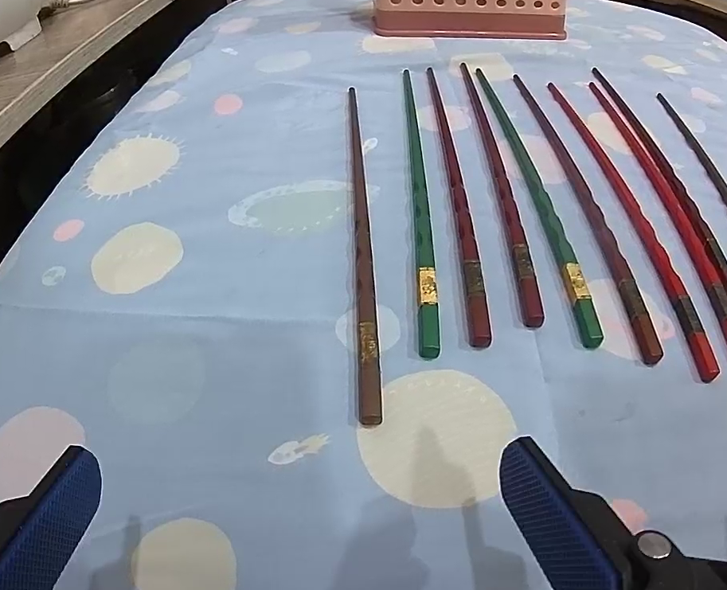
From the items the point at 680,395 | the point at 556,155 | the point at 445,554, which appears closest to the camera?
the point at 445,554

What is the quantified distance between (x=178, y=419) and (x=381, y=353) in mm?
79

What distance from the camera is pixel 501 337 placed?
0.18m

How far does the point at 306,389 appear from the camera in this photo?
0.564ft

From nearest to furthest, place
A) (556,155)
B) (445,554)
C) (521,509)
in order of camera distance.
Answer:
1. (521,509)
2. (445,554)
3. (556,155)

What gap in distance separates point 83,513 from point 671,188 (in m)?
0.31

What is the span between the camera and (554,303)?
193mm

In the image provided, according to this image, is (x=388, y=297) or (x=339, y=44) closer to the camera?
(x=388, y=297)

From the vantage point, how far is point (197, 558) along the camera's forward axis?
0.13 meters

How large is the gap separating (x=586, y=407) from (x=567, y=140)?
179 mm

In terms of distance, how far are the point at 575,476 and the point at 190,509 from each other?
0.13 meters

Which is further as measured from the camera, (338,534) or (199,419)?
(199,419)

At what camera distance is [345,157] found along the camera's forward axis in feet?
0.87

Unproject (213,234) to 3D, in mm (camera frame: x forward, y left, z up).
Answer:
(229, 72, 30)

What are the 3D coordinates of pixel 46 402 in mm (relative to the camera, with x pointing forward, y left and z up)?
(167, 129, -45)

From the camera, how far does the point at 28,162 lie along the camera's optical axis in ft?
1.76

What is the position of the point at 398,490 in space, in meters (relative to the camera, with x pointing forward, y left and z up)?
(0.146, -0.012, -0.062)

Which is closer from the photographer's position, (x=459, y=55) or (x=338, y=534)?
(x=338, y=534)

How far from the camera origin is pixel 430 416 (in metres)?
0.16

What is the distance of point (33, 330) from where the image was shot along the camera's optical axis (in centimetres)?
19.2

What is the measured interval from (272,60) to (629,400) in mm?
356

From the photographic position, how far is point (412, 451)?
0.510 feet
